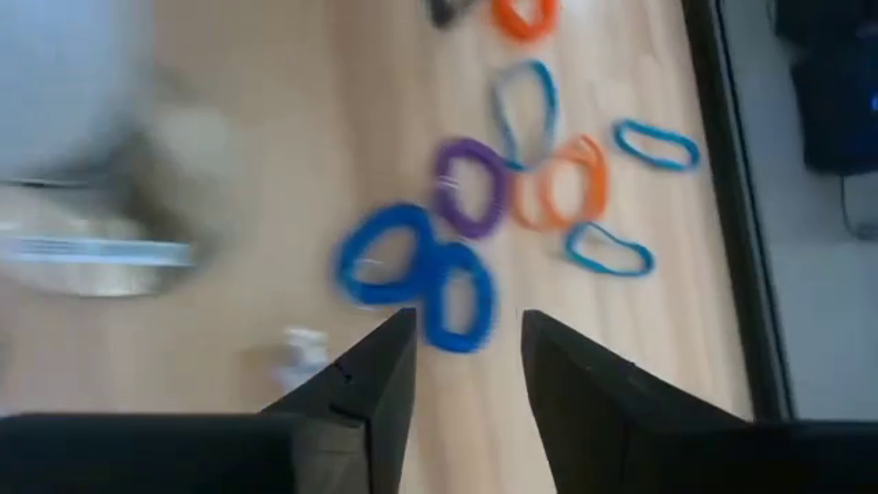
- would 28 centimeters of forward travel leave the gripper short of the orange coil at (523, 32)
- No
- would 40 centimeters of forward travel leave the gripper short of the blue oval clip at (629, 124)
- No
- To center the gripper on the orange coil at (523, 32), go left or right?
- Confirmed: right.
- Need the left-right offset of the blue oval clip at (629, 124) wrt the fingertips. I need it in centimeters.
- Probably 12.1 centimeters right.
